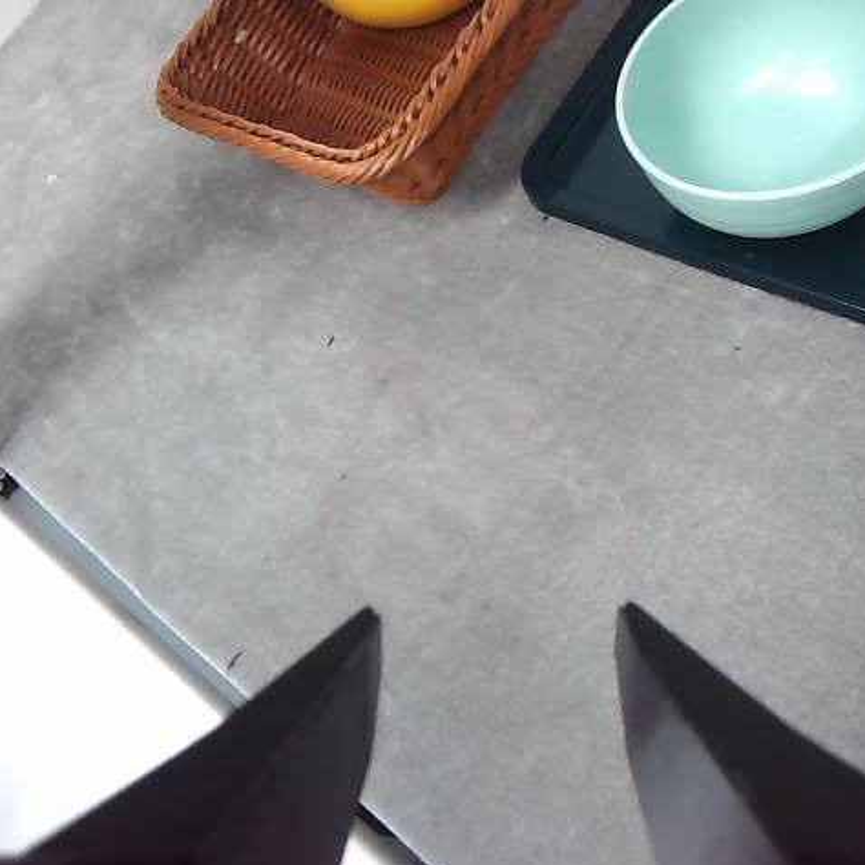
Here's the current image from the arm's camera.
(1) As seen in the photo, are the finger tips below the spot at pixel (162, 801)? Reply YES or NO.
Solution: NO.
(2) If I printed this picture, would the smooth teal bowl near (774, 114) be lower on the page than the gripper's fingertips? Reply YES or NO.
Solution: NO.
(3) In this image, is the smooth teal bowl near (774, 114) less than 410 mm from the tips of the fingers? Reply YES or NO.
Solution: YES.
